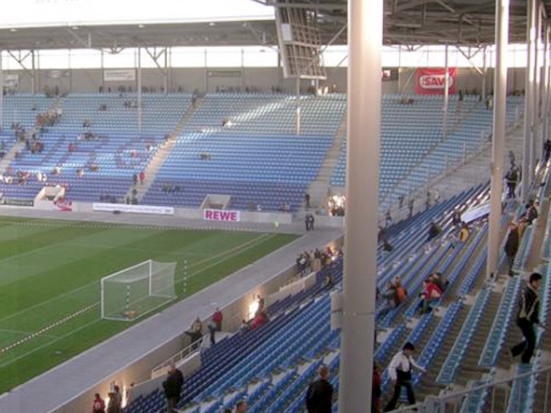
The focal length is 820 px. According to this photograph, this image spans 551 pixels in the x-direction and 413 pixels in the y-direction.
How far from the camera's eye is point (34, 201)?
43.2 m

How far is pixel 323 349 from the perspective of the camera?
1502cm

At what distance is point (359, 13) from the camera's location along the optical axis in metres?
5.84

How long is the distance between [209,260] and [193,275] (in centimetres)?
270

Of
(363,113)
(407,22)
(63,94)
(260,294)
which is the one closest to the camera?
(363,113)

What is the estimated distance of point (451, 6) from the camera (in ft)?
106

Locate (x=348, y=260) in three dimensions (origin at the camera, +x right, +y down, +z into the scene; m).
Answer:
(0.55, 0.40, 6.18)

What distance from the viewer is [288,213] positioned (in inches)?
1531

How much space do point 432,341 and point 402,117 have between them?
3544 cm

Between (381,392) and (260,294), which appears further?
(260,294)

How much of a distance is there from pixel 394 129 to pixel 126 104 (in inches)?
722

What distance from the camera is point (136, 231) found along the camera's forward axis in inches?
1412

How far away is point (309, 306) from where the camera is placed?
19.8 m

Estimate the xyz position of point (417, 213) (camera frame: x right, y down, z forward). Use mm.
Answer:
(6015, 281, 34823)

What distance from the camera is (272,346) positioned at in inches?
660

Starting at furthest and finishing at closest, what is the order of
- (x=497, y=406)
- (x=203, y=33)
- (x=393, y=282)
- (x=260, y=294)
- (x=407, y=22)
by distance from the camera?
(x=203, y=33) > (x=407, y=22) > (x=260, y=294) > (x=393, y=282) > (x=497, y=406)

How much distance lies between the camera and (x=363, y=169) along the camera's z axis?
6.05 metres

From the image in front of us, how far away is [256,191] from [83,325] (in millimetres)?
21256

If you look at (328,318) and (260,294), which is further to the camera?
(260,294)

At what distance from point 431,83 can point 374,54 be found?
44794 millimetres

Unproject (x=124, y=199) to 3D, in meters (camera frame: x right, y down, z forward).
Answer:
(-7.84, -0.34, 42.34)

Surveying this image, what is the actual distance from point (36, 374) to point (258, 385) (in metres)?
5.63

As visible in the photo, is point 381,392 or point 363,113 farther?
point 381,392
